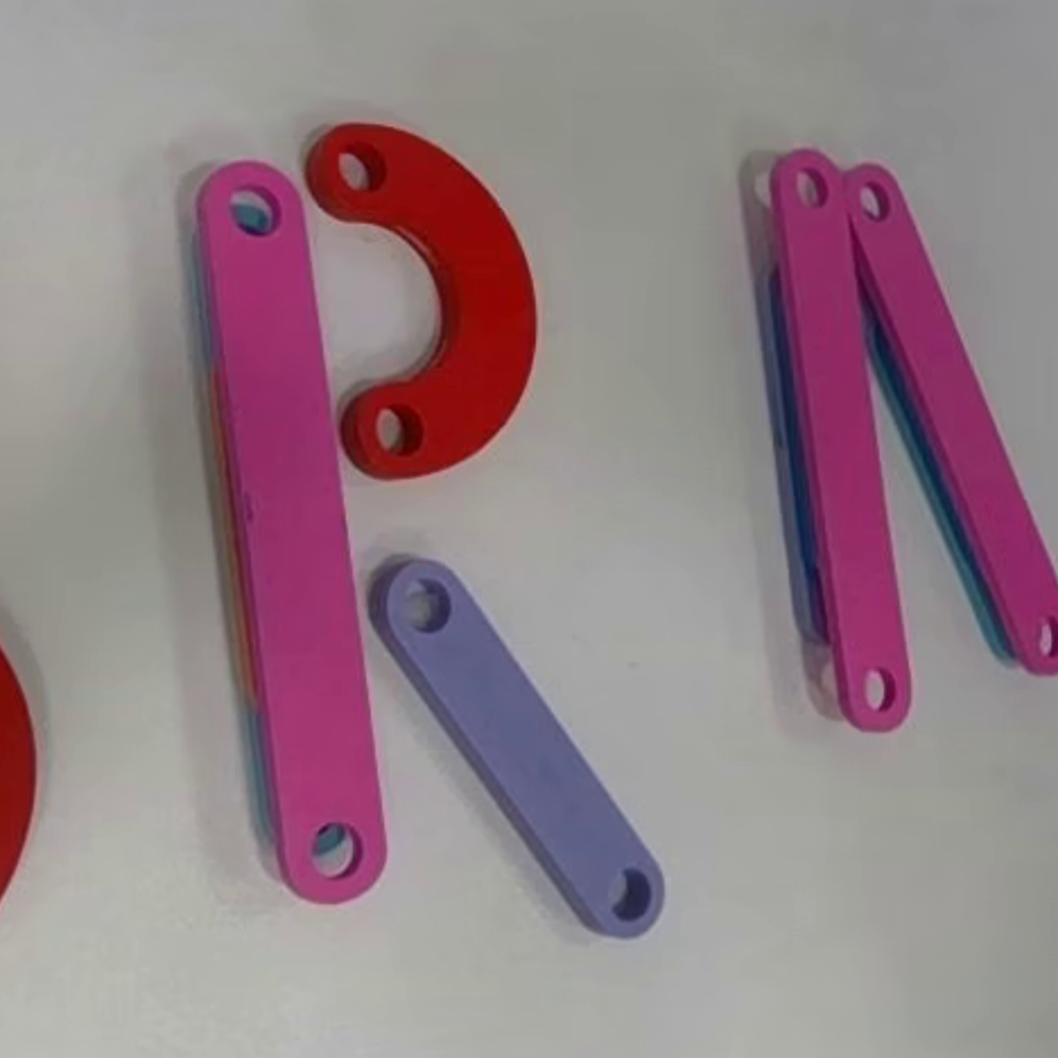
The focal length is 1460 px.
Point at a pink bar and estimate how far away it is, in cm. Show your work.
Pixel: (261, 288)
Opposite edges: (246, 164), (334, 900)
Apparent span = sqrt((334 - 246)**2 + (900 - 164)**2) = 741 px
Real span ~ 13.0 cm
Depth = focal length * real span / apparent span = 1460 * 13.0 / 741 = 25.6 cm
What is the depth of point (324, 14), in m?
0.286
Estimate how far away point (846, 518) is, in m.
0.324
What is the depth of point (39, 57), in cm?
25.6
